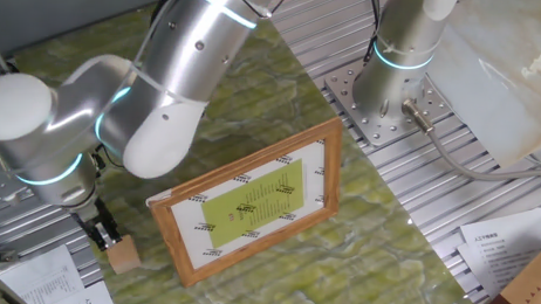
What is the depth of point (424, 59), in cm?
107.5
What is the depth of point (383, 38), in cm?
105.9
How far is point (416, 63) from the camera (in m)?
1.080
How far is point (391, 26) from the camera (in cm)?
102.1
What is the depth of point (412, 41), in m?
1.022
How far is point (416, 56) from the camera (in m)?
1.058
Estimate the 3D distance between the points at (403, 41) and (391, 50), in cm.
3.8
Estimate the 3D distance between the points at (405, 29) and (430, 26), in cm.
4.4
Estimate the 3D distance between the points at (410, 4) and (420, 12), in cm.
2.4
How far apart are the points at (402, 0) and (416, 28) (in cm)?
5.8
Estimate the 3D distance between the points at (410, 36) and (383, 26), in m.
0.062
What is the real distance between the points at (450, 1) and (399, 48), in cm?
13.0
